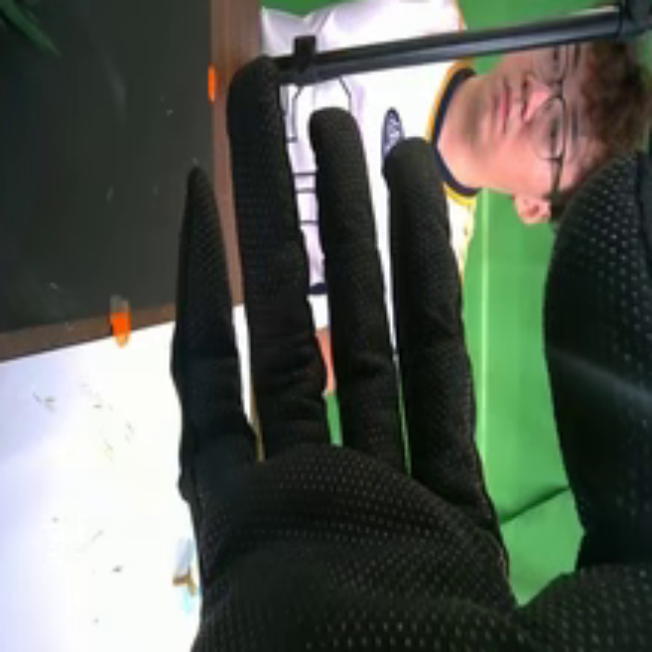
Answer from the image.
| depth of the point at (108, 629) (centimetres) | 19.3 |
| the point at (180, 579) vs the point at (96, 61) closest | point at (96, 61) |
| the point at (531, 477) farther than the point at (28, 495) by (centimetres) | 98.4 |
